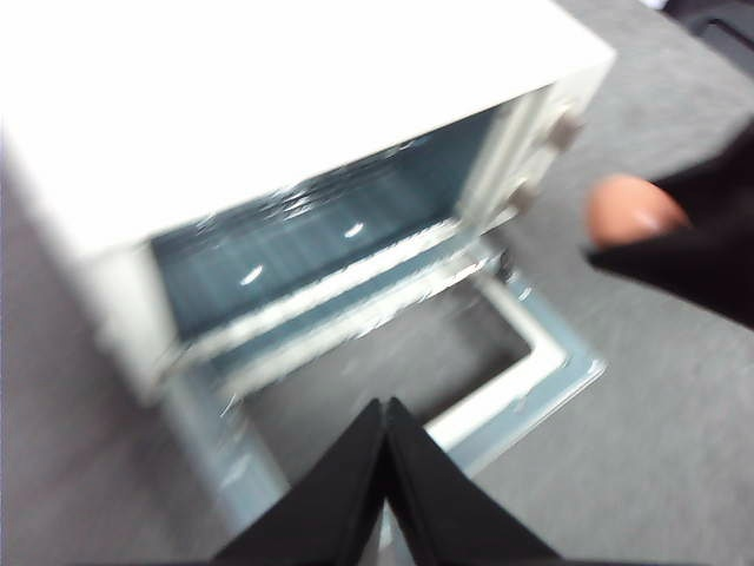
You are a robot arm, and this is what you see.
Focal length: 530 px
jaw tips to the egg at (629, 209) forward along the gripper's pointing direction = 13.1 cm
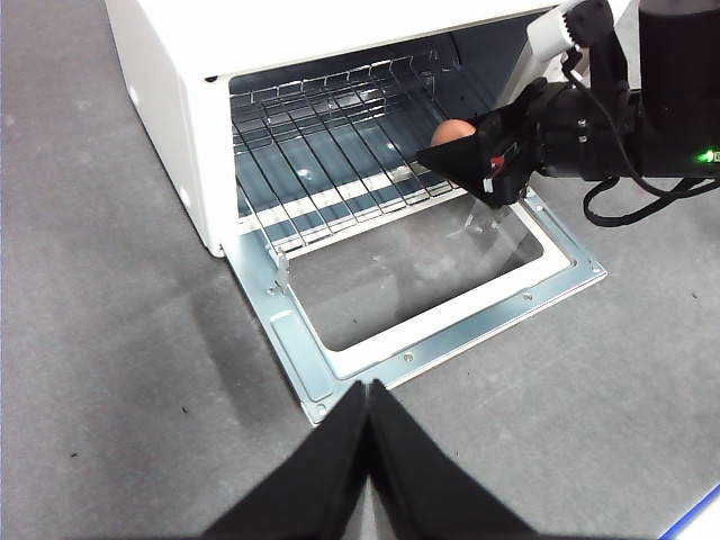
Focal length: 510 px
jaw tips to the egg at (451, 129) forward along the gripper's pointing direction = 34.7 cm
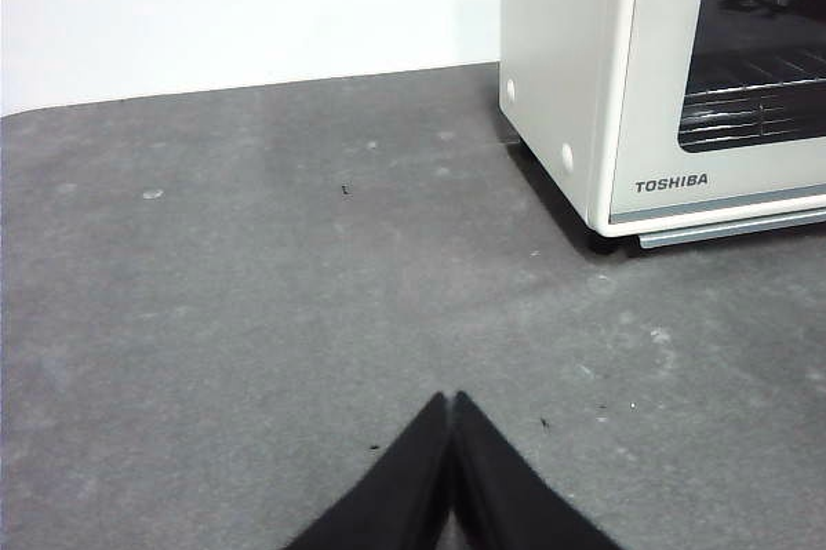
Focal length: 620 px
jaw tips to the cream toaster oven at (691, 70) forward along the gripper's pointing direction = 21.7 cm
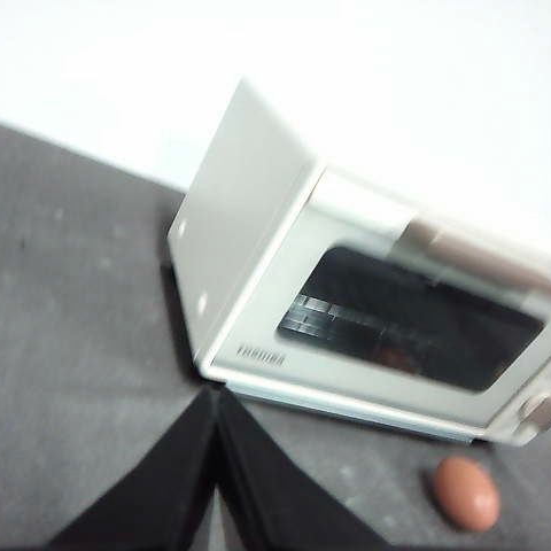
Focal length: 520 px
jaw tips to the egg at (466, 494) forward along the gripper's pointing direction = 22.3 cm
